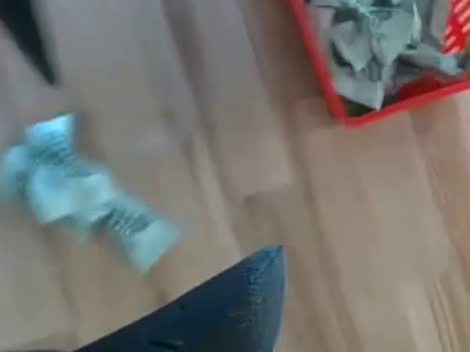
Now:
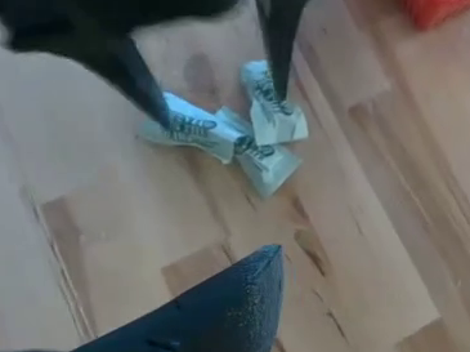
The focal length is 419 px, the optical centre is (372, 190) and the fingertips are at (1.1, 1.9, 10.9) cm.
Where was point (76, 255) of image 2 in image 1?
out of view
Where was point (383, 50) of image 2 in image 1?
[292, 136]
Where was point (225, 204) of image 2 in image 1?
[80, 288]
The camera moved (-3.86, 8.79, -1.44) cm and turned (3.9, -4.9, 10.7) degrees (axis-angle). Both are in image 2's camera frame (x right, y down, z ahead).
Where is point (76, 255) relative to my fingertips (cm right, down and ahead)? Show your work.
Match in image 1: out of view, so can't triangulate
Depth by eye ≈ 23.0 cm
Right of the camera ≈ -16.5 cm
Down from the camera ≈ 3.6 cm
From the fingertips = (right, down, depth) − fingertips = (-16.5, 3.6, 23.0) − (1.1, 1.9, 10.9) = (-17.6, 1.7, 12.1) cm
If I closed now, would that point be between the fingertips? no
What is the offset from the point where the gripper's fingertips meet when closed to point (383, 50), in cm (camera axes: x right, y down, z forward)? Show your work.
Match in image 1: (292, 136)
Lens distortion: small
With the camera's turn undone = (292, 136) rotated by (-3.9, 4.9, -10.7) degrees = (323, 177)
Disparity in y = 177 − 50 = 127 px
Pixels from centre = 177 − 190 = -13 px
Depth = (focal length × move down − pixels from centre × move ahead) ÷ disparity = (419 × 8.79 − (-13) × (-1.44)) ÷ 127 = (3683.01 − 18.72) ÷ 127 = 3664.29 ÷ 127 = 28.9 cm
Right of the camera = (x − centre x) × depth ÷ focal length = (383 − 372) × 28.9 ÷ 419 = 0.8 cm
Down from the camera = (y − centre y) × depth ÷ focal length = (50 − 190) × 28.9 ÷ 419 = -9.7 cm
From the fingertips = (right, down, depth) − fingertips = (0.8, -9.7, 28.9) − (1.1, 1.9, 10.9) = (-0.3, -11.6, 18.0) cm
If I closed now, would that point be between the fingertips? no
